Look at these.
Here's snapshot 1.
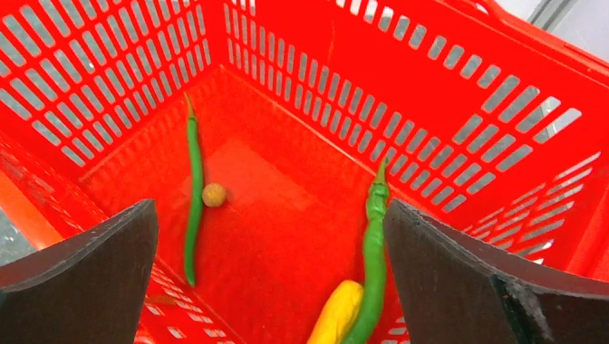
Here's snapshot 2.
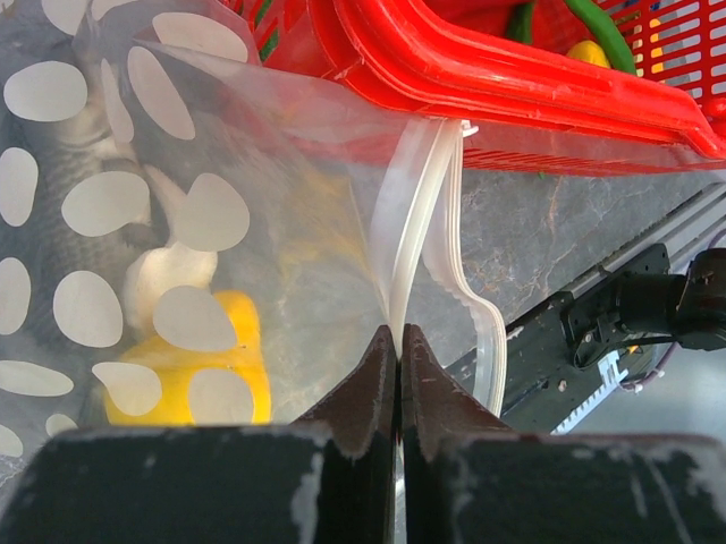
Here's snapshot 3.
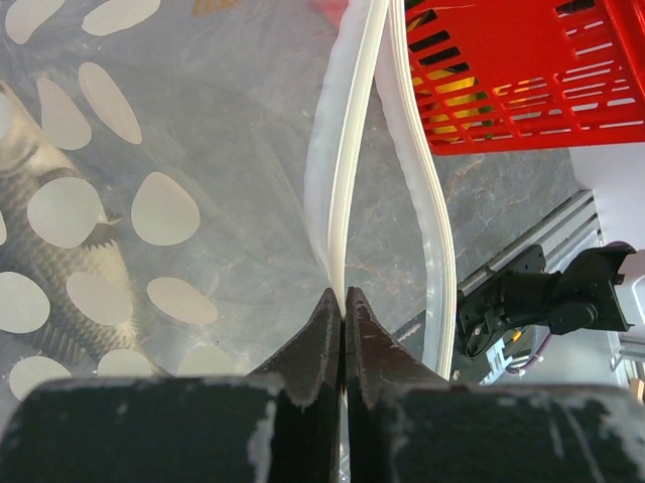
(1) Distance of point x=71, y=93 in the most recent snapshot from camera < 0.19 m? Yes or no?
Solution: no
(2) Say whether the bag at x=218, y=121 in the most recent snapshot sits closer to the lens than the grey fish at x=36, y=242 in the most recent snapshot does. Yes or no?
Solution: no
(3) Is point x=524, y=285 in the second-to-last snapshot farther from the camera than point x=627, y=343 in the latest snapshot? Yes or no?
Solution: no
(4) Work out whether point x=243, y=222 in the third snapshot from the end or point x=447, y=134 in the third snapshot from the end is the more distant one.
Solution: point x=243, y=222 in the third snapshot from the end
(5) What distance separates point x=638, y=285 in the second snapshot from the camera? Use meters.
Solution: 0.478 m
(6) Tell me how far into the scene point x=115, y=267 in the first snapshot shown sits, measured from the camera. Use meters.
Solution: 0.105 m
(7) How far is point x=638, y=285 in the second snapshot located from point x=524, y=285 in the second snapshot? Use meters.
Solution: 0.135 m
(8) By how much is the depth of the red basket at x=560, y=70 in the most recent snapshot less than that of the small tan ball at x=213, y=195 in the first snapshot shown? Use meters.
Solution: 0.139 m
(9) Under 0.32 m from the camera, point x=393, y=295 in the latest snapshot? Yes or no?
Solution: no
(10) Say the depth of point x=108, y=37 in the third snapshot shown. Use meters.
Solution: 0.288 m
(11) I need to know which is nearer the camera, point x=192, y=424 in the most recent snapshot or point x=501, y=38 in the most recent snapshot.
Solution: point x=192, y=424 in the most recent snapshot
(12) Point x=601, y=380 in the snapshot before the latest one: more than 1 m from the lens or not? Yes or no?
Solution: no
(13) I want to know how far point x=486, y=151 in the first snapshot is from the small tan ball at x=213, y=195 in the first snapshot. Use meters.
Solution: 0.281 m
